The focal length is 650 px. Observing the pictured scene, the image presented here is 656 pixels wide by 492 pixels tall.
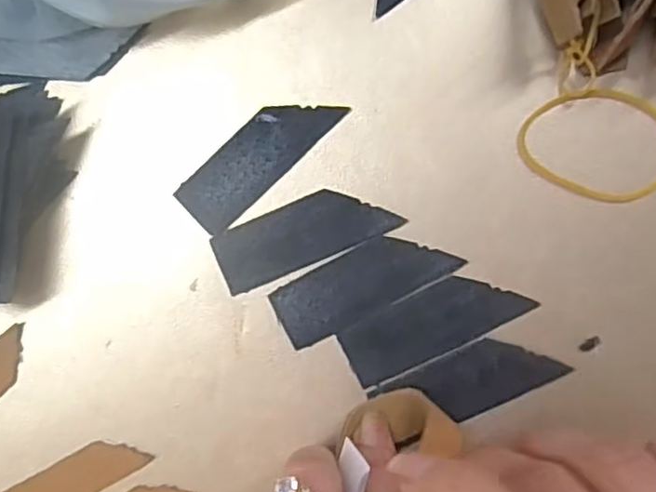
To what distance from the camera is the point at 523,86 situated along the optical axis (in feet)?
0.781

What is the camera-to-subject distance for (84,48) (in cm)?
23.2

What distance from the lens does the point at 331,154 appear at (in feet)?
0.774

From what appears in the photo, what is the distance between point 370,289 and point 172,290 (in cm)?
7.2

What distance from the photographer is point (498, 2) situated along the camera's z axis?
0.776 ft

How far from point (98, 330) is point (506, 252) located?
15.0 centimetres

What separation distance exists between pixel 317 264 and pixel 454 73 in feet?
0.274

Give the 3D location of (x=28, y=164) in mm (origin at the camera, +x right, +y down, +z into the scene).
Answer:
(-103, -28, 215)

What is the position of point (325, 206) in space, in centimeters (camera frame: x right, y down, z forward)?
(-0.1, -1.4, 23.7)

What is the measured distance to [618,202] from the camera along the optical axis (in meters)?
0.238

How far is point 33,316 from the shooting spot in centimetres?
23.5

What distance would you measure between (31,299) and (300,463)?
0.388 ft

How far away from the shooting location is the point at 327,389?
0.782ft

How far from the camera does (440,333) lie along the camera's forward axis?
0.237 m

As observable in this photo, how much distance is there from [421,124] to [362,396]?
9.9 cm

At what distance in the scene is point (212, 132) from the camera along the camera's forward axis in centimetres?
23.5

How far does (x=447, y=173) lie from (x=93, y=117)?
13.2 cm

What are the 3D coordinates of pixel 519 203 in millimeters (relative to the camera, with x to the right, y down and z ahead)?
(67, -15, 239)
